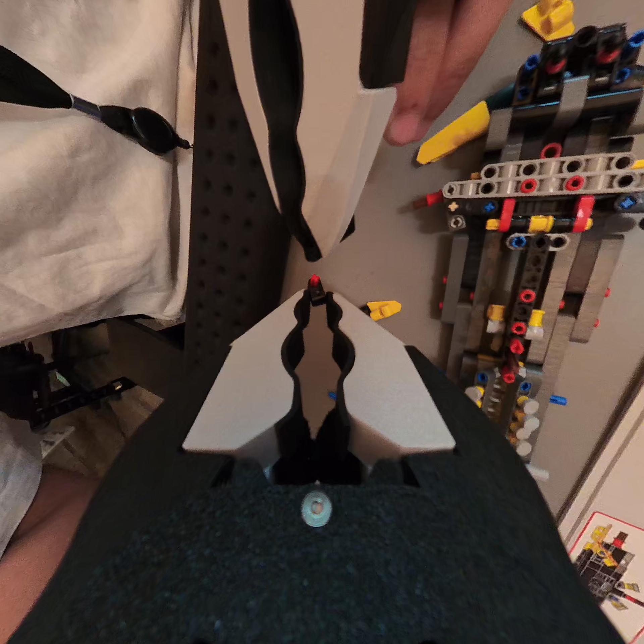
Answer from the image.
Tell me how far into the scene the surface at (x=330, y=320) sits, measured from the camera. Use metres.
0.13
I need to know if the surface at (x=492, y=103) is closer than 0.3 metres to the camera.
yes
Which one is more distant from the lens: the surface at (x=463, y=624) or the surface at (x=585, y=474)?
surface at (x=585, y=474)
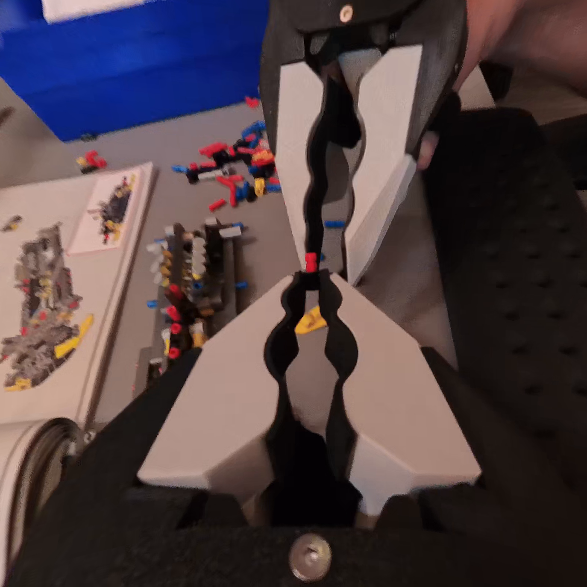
Tell me how far into the scene the surface at (x=527, y=77) sits, measured from the camera. Use metres.
1.62
I need to know if the surface at (x=321, y=59) is closer than 0.1 metres to the camera.
no
Which one is more distant from the lens: the surface at (x=30, y=20) or the surface at (x=397, y=107)?
surface at (x=30, y=20)
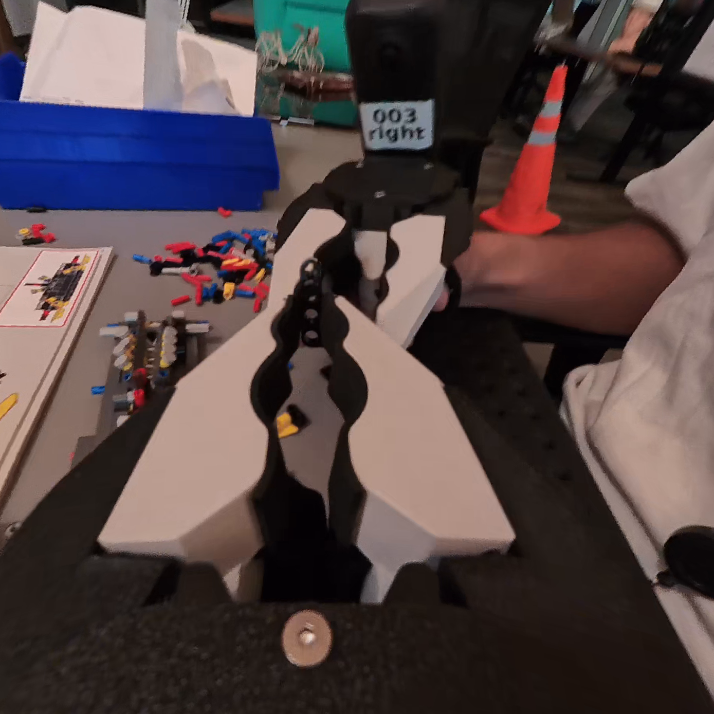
Tell me how far into the scene the surface at (x=419, y=127) sits, measured from the camera. Use metres.
0.23
I need to know if the surface at (x=635, y=487) is closer than 0.11 metres to the camera.
no
Which one is more distant from the lens: the surface at (x=638, y=112) or the surface at (x=687, y=140)?
surface at (x=687, y=140)
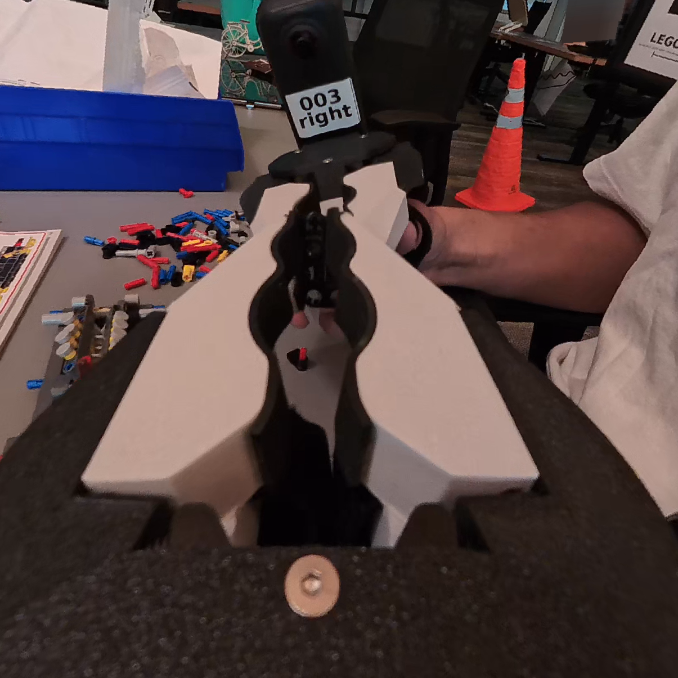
Tell me how far into the scene the surface at (x=636, y=463) sits, measured from the camera. Use metres.
0.26
I need to know if the surface at (x=78, y=502) is closer than 0.03 metres to the camera.
no
Which one is more distant from the lens: the surface at (x=418, y=430) or the surface at (x=46, y=195)?
surface at (x=46, y=195)
